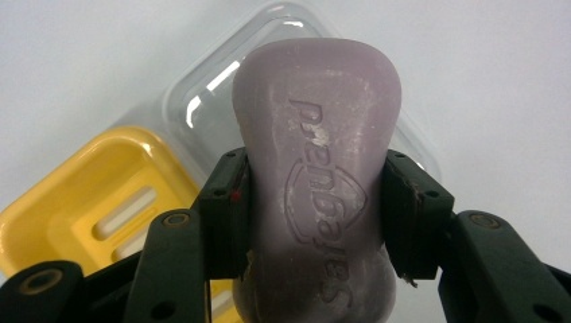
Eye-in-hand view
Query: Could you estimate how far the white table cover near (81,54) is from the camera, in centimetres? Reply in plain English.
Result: The white table cover near (81,54) sits 16.1 cm from the camera.
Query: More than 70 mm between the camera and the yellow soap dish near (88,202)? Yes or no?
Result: Yes
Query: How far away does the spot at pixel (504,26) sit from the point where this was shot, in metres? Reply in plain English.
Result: From the lens, the spot at pixel (504,26) is about 0.154 m away.
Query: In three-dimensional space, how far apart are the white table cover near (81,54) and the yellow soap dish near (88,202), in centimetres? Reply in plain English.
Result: Straight-line distance, the white table cover near (81,54) to the yellow soap dish near (88,202): 8.2 cm.
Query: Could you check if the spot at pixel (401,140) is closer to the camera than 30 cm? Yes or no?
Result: Yes
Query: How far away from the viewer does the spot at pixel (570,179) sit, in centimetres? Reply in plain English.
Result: The spot at pixel (570,179) is at a depth of 15.5 cm.
